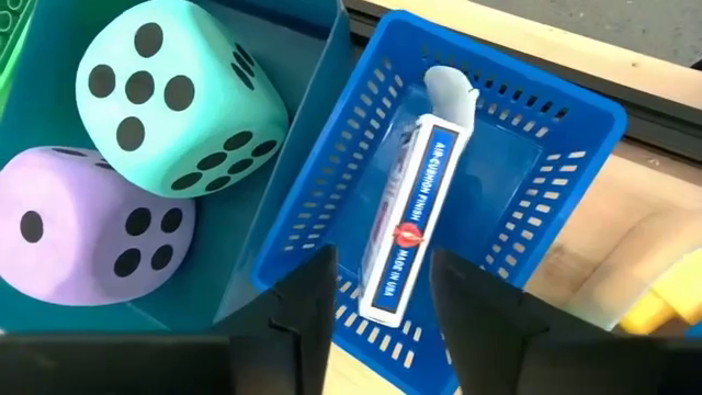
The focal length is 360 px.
Prompt: In an unaltered print of this photo, which half, right or left, should you tell a friend to check for the part of the small blue basket near (x=548, y=165)?
Options: right | left
Response: right

Prompt: If this photo were mirrored horizontally, on which side of the cyan dotted die near (x=165, y=93) would the gripper appear, left or right?
Options: left | right
Response: left

